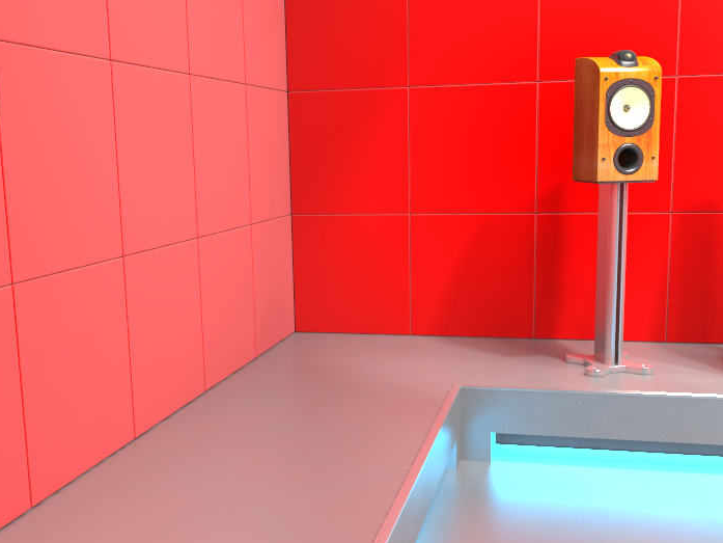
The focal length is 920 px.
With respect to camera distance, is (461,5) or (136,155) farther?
(461,5)

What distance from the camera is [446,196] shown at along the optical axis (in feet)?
12.1

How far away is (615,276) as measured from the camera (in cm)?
310

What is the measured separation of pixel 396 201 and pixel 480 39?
2.30 feet

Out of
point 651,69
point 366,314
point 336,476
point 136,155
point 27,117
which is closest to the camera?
point 27,117

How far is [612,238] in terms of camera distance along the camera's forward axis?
10.1ft

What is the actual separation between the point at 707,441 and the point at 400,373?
100cm

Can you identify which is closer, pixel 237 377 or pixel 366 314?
pixel 237 377

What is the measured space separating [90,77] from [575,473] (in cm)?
184

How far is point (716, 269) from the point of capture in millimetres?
3511

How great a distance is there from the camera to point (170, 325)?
8.84ft

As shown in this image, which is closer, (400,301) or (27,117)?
(27,117)

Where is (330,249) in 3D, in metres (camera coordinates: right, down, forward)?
(-0.13, -0.09, 3.84)

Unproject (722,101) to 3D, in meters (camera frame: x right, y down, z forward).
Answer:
(1.32, -0.62, 3.43)

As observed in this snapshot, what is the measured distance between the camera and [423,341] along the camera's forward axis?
145 inches

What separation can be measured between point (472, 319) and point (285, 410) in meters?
1.24

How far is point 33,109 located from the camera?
6.57 ft

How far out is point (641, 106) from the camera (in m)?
3.00

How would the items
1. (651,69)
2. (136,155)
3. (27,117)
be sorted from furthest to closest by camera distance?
(651,69) → (136,155) → (27,117)

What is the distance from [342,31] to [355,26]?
0.18 ft

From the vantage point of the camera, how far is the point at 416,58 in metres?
3.66

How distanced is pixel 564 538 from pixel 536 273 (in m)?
1.45

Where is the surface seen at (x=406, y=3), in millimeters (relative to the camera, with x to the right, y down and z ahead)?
(172, -1039, 3638)
